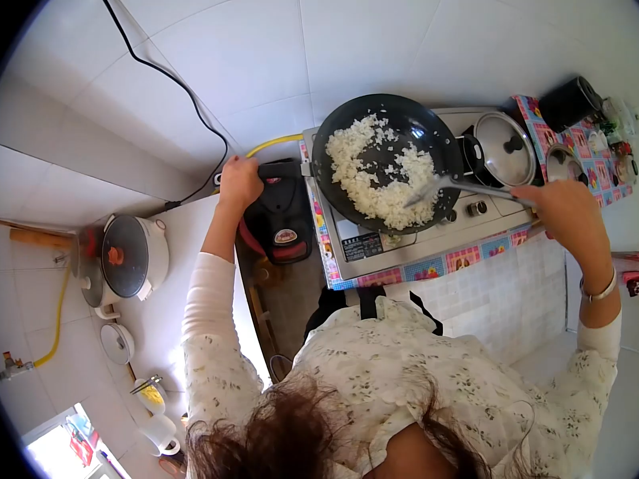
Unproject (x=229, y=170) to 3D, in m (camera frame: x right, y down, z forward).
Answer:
(-0.165, -0.124, 0.414)

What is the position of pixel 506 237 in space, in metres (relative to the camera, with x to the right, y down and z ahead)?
(0.668, -0.007, 0.701)

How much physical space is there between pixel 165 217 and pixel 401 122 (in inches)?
28.57

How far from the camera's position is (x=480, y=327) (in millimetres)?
1267

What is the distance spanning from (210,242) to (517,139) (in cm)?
77.2

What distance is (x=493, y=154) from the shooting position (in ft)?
1.806

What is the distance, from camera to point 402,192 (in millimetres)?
520

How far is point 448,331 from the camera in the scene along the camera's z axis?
1.300 m

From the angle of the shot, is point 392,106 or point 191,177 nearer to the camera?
point 392,106

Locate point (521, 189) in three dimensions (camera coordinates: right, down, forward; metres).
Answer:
(0.253, -0.065, 0.231)

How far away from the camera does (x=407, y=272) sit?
2.365 feet

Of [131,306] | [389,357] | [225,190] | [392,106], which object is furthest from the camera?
[131,306]

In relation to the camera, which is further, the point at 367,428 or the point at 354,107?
the point at 354,107

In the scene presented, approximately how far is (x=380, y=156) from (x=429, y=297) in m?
1.058

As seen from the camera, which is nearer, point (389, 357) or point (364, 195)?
point (389, 357)

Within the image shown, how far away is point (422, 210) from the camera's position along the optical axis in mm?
498

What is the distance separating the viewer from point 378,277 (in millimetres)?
724

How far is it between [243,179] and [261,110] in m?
0.485

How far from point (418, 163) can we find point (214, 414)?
594 millimetres

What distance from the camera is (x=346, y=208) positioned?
527 mm

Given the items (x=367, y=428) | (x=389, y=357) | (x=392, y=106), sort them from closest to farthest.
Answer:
1. (x=367, y=428)
2. (x=389, y=357)
3. (x=392, y=106)

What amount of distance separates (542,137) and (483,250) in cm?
47.7

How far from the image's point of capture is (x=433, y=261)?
0.722 metres
